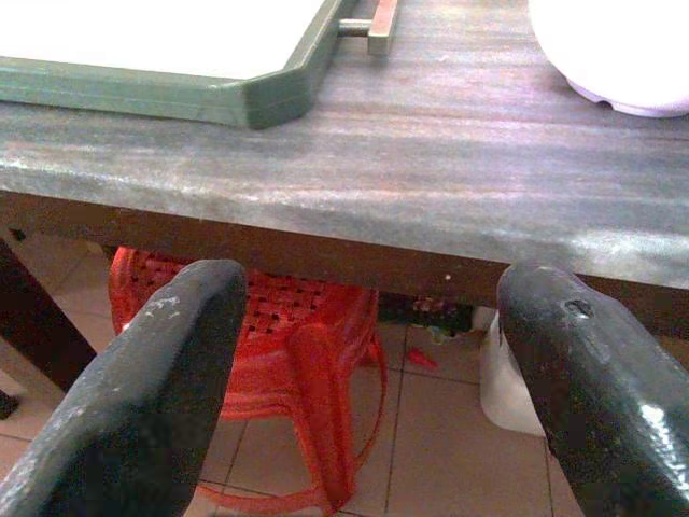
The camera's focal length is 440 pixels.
[request] From this vantage point, how far off is the spot at (x=285, y=193)? In centimetres, please.
[reply] ~17.1 cm.
[request] Depth ordering question: the spot at (x=476, y=392) in front of the red stool located at (x=291, y=355) relative to the camera? Answer yes or no.
[reply] No.
[request] Work out how far the spot at (x=581, y=46) is from the camera's viewpoint. In centimetres, please.
[reply] ~19.0 cm.
[request] What's the camera's distance to the spot at (x=494, y=175)? In centimetres, please.
[reply] ~17.7 cm.
[request] What distance separates the spot at (x=192, y=114) from the camera? In centimetres, please.
[reply] ~19.4 cm.
[request] How far does the camera sit from the spot at (x=180, y=219)? In centimetres, please.
[reply] ~17.9 cm.
[request] Find the distance between the spot at (x=568, y=25) and the camera. In centimetres, please.
[reply] ~18.8 cm.
